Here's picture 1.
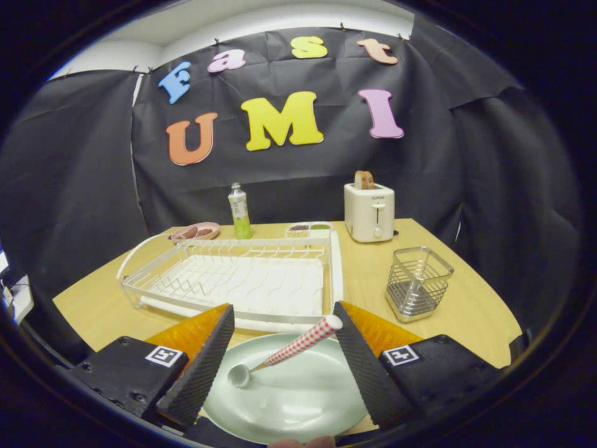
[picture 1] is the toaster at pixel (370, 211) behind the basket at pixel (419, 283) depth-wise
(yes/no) Yes.
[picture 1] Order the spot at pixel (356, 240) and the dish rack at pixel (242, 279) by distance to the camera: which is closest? The dish rack at pixel (242, 279).
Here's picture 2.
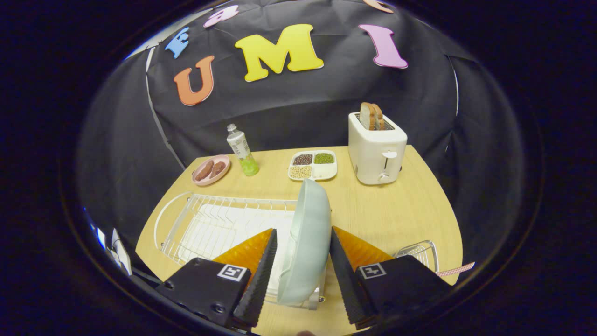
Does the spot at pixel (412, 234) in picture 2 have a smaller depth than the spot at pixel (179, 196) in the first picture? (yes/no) Yes.
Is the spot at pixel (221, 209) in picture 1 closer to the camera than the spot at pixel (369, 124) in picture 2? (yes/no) No.
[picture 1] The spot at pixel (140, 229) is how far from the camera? 36.0 inches.
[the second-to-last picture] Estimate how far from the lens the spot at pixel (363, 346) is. 3.2 inches.
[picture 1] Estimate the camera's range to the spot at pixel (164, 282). 14.7 inches.
